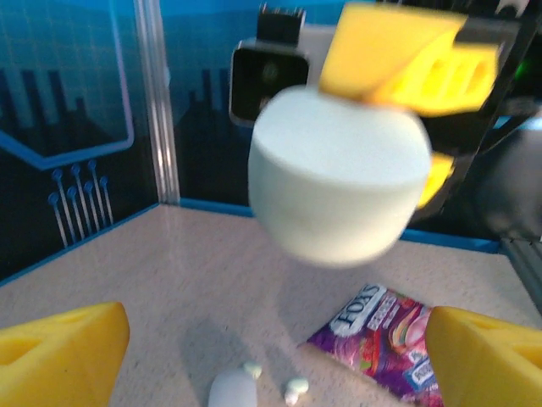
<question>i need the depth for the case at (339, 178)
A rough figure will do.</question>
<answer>6cm</answer>
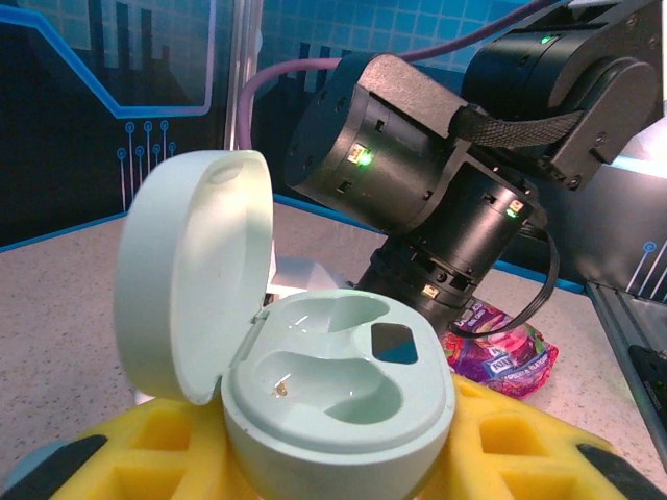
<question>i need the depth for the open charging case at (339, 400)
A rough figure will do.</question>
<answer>7cm</answer>
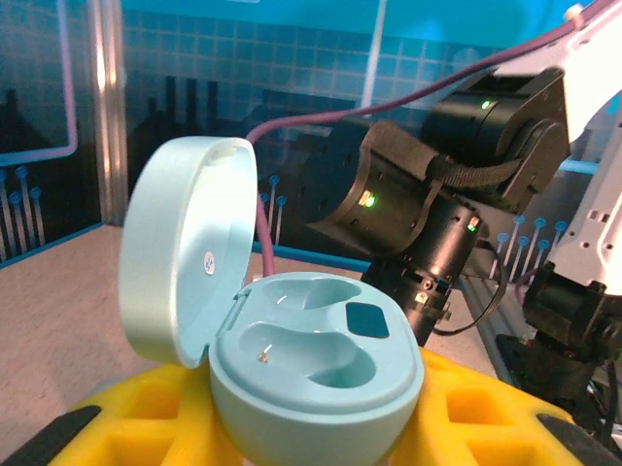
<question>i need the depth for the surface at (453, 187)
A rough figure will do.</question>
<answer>24cm</answer>
